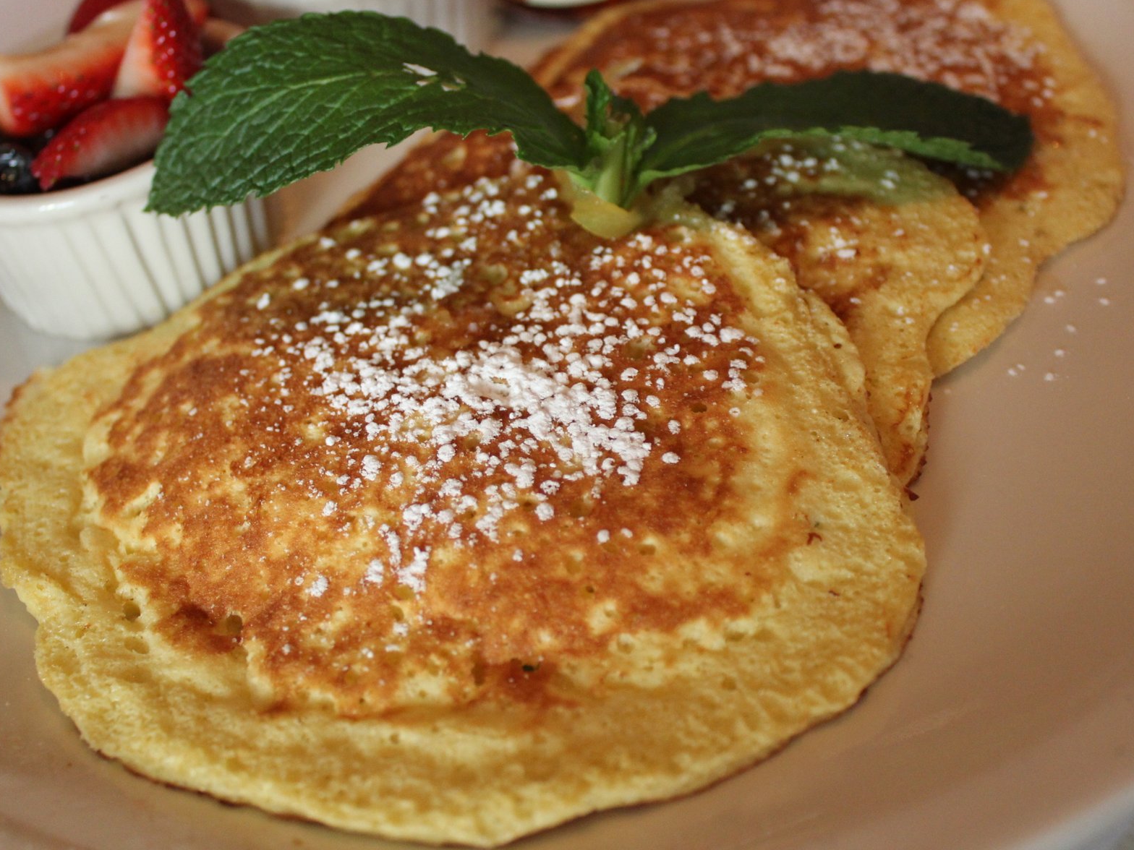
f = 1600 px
Measured in 3D, the distance from the red strawberry slice seen at [52, 77] to the small white bowl seen at [78, 237] is 3.0 centimetres.
In the real scene, point [654, 566] and the green herb garnish seen at [453, 88] are separated by 8.1 centimetres, point to point.
The distance from the camera to the red strawberry slice seen at [52, 77] is 27.5 centimetres.
